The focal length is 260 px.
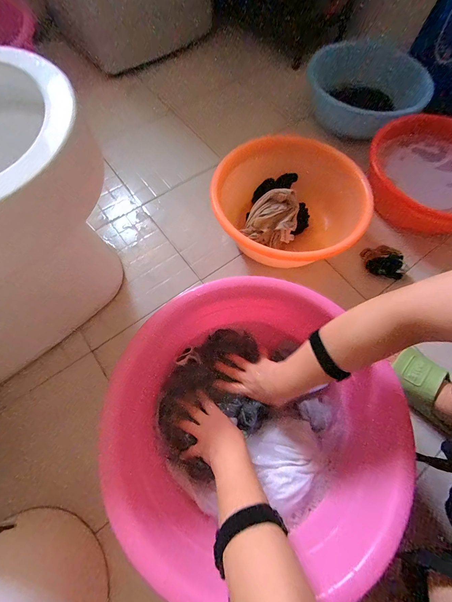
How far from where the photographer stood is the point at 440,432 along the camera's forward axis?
1.720 ft

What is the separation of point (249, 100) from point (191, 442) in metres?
0.843

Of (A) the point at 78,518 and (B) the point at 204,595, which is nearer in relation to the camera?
(B) the point at 204,595

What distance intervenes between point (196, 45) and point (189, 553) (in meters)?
1.010

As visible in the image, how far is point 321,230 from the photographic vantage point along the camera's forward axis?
70.0cm

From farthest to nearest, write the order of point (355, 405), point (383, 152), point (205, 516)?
point (383, 152), point (355, 405), point (205, 516)

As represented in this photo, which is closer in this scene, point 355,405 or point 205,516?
point 205,516

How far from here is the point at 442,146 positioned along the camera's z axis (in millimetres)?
740

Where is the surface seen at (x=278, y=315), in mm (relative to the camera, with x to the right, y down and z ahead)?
(103, 28, 509)

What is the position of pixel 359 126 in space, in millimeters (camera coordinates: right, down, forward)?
(404, -530, 774)

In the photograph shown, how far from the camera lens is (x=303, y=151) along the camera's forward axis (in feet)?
2.186

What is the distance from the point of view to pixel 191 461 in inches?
18.15

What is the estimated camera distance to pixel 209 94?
72.8 centimetres

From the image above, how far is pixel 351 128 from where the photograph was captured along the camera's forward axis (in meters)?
0.786

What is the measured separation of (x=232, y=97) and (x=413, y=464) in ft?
2.972

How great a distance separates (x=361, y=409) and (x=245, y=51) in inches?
30.26

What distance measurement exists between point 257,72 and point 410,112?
0.456m

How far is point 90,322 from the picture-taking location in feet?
2.001

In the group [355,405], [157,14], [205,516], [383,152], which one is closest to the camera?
[205,516]

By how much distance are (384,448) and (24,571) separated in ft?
1.852

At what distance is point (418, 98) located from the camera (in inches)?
25.95

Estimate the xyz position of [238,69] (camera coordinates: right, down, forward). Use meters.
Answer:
(0.029, -0.558, 0.607)

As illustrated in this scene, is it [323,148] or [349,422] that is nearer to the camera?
[349,422]
